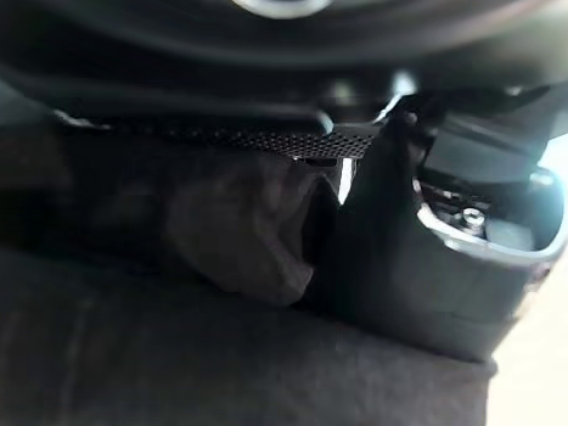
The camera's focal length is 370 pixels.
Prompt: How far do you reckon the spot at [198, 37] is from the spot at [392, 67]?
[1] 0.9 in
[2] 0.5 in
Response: 1

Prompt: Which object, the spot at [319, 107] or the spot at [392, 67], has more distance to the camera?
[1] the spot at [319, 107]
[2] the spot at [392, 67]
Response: 1

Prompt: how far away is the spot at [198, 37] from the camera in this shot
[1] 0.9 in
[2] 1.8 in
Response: 2

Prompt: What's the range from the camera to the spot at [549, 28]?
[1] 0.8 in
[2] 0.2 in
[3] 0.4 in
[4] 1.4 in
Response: 4

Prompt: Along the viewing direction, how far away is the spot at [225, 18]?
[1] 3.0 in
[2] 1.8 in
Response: 2

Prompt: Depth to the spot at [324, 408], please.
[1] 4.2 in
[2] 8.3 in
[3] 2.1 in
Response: 3

